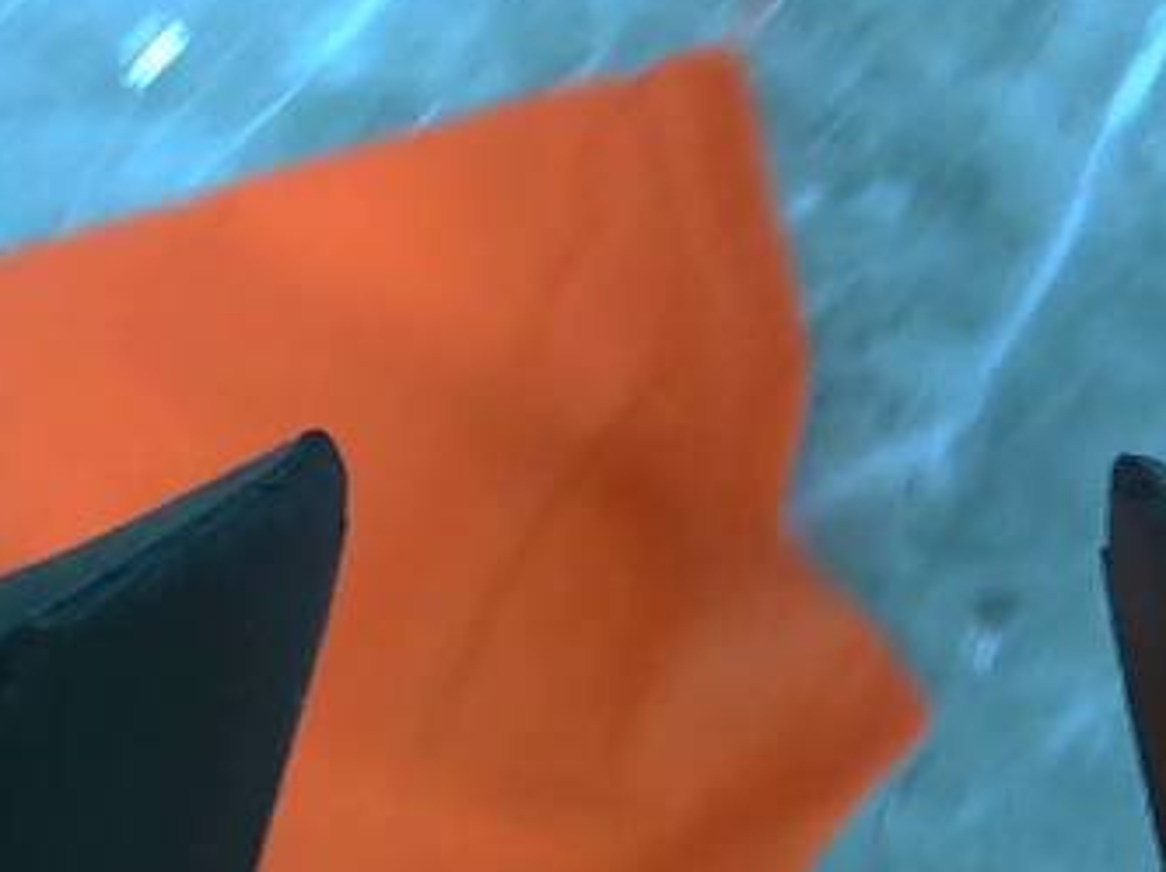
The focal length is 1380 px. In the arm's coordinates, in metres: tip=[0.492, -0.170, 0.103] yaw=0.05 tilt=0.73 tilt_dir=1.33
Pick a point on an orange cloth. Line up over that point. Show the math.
Orange cloth: at (593, 723)
Going straight down, the gripper lands at: (614, 331)
Gap right in the picture ≈ -0.005 m
Gap up in the picture ≈ -0.072 m
Picture right, in the arm's axes = (cos(yaw), sin(yaw)) = (cos(0.05), sin(0.05)) = (0.999, 0.050)
Picture up, in the arm's axes = (-sin(yaw), cos(yaw)) = (-0.050, 0.999)
Move = gap right × picture right + gap up × picture up = -0.005 × (0.999, 0.050) + (-0.072) × (-0.050, 0.999) = (-0.001, -0.072) m
New position = tip + move = (0.492, -0.170) + (-0.001, -0.072) = (0.491, -0.242) m
Length of the move = √((-0.001)² + (-0.072)²) = 0.072 m
Lined up to begin with (within 0.02 m)? 0.072 ≥ 0.02, so no
